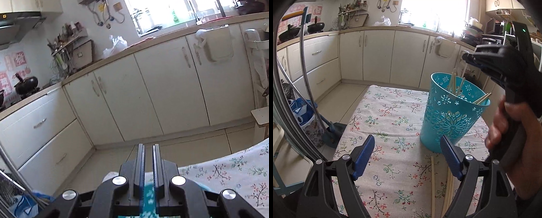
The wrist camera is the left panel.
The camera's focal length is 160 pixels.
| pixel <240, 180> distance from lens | 0.25 m |
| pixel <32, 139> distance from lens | 1.01 m |
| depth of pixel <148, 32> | 1.50 m |
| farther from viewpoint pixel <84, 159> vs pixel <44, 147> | pixel <84, 159> |
